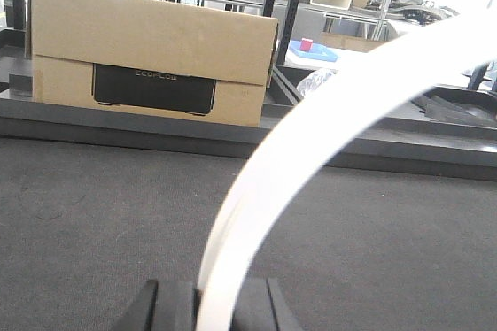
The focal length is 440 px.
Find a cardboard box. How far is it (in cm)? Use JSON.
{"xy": [151, 54], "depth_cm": 83.9}
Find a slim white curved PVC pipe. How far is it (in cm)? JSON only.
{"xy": [302, 142], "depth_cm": 8.5}
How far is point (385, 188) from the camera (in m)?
0.93
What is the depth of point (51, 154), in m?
0.84
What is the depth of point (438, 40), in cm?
8.0
